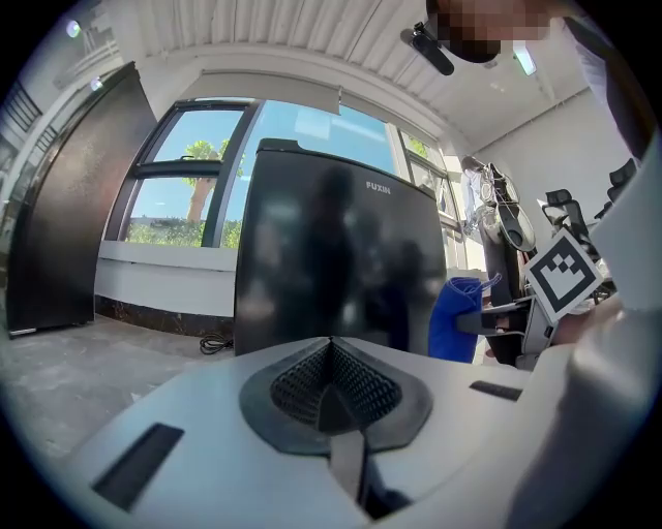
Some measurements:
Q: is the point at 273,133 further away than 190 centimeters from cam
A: No
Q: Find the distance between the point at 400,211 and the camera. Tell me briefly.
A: Relative to the camera, the point at 400,211 sits at a depth of 26.7 centimeters.
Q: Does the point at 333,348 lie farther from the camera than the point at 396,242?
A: No
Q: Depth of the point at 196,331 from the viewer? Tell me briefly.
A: From the viewpoint of this photo, the point at 196,331 is 51.3 centimeters away.
